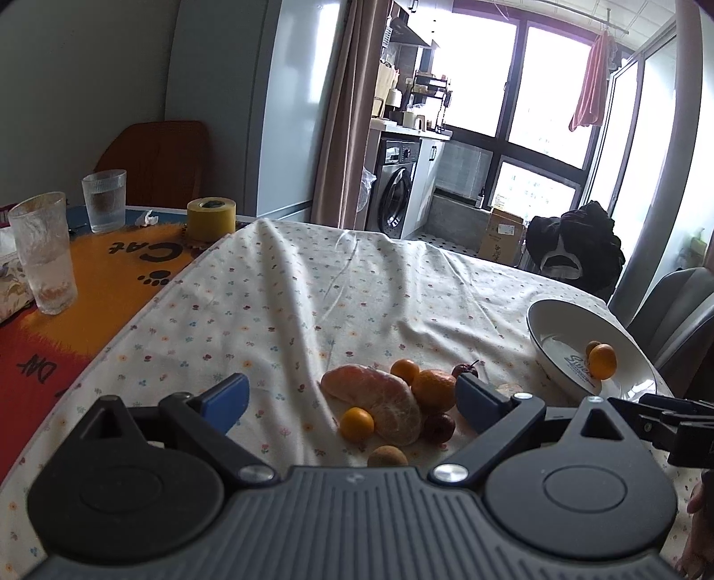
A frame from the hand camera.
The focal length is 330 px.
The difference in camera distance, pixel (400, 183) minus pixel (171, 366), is 5.4ft.
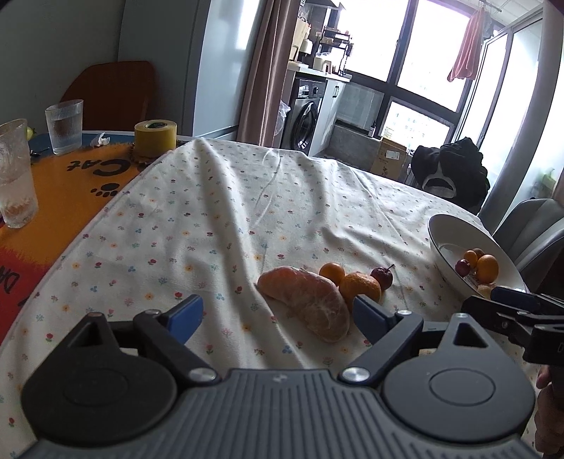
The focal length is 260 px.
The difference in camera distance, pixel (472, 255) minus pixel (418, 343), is 0.8ft.
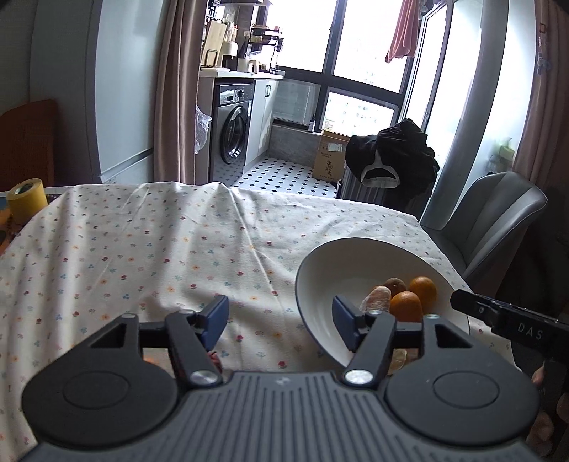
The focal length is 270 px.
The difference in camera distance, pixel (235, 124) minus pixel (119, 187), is 4.3ft.
